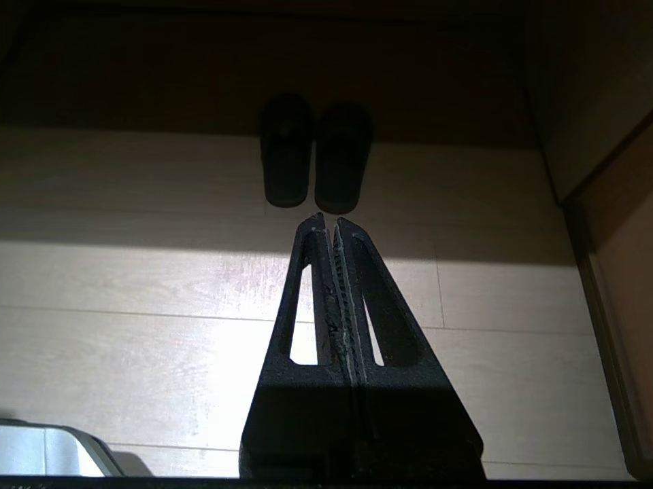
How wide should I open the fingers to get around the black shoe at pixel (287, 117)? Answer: About 3.8 inches.
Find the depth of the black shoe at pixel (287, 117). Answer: About 33.4 inches.
